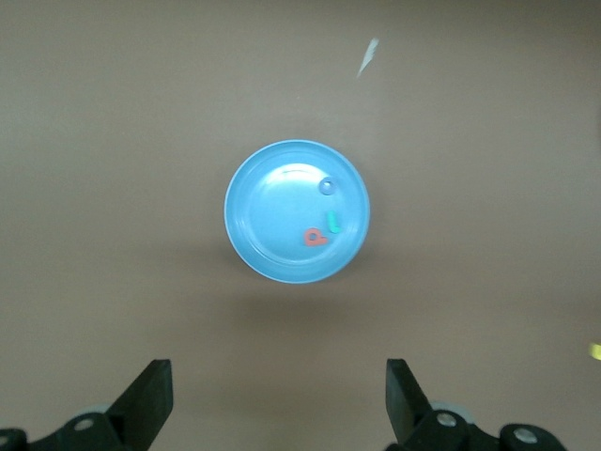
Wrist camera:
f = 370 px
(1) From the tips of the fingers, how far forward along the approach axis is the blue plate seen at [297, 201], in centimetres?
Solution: About 35.9 centimetres
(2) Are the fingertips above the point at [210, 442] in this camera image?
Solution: Yes
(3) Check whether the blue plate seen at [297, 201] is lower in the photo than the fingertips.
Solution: No
